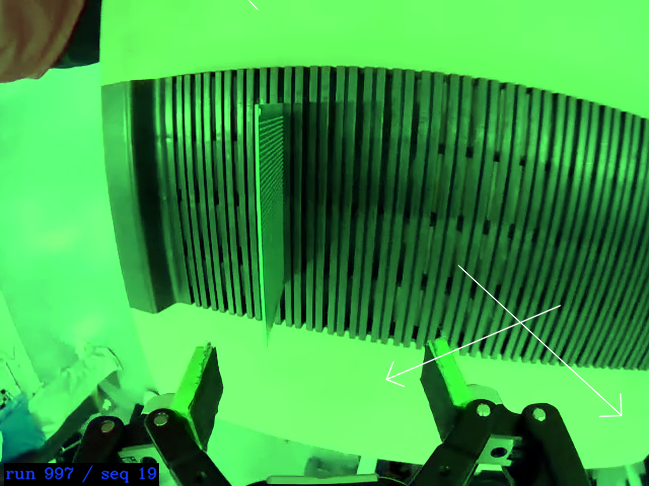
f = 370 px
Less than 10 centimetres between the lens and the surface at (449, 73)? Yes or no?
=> No
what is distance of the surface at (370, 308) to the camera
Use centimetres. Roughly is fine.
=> 25 centimetres
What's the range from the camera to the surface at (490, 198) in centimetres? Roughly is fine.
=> 20 centimetres
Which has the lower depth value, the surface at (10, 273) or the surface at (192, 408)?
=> The surface at (192, 408)
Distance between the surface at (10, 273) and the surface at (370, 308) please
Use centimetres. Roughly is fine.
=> 282 centimetres
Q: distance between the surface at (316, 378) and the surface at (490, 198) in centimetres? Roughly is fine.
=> 20 centimetres
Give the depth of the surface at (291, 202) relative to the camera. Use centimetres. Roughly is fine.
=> 23 centimetres
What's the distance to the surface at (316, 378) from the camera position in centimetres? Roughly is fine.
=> 30 centimetres
